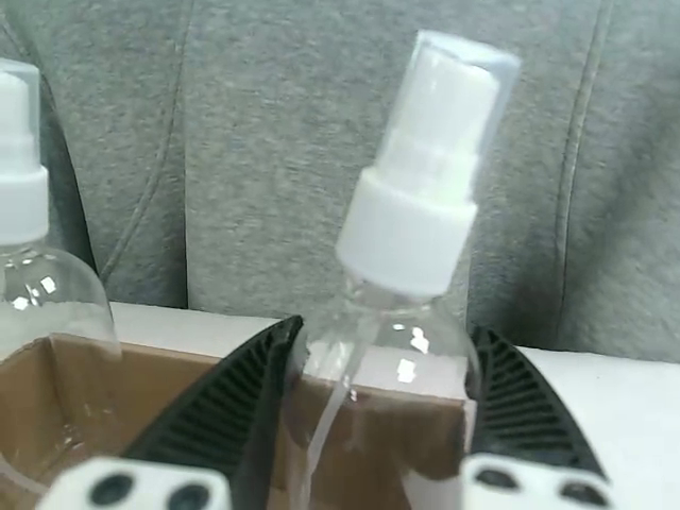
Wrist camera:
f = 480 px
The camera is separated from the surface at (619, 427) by 20.8 centimeters.
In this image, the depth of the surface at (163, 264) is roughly 30.9 centimeters.
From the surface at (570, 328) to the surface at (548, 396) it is 19.1 centimeters.
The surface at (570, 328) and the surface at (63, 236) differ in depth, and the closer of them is the surface at (570, 328).
